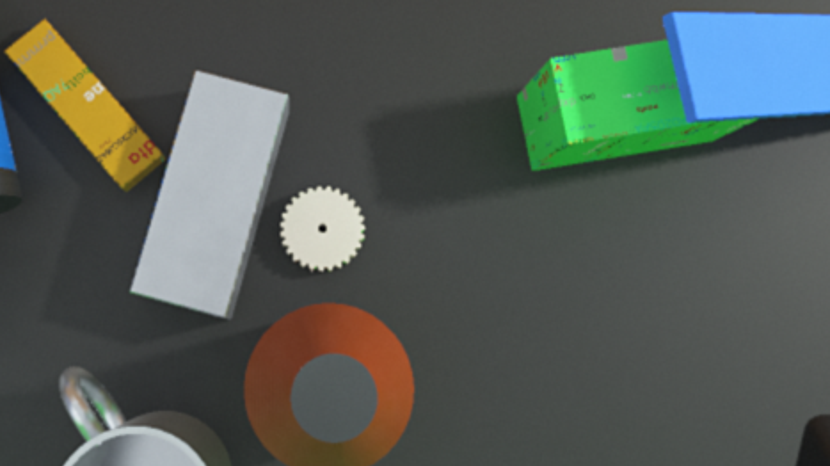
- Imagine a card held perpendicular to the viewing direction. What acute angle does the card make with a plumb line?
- 81°
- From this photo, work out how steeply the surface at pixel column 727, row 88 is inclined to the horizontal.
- 28°
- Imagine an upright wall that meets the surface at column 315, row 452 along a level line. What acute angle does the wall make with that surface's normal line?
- 63°
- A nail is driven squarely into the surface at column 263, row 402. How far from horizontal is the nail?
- 27°
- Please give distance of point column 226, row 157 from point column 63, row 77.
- 4 inches
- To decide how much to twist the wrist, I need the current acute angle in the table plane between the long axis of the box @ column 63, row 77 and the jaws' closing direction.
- 49°
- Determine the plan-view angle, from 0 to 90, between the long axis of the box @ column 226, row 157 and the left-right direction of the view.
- 76°
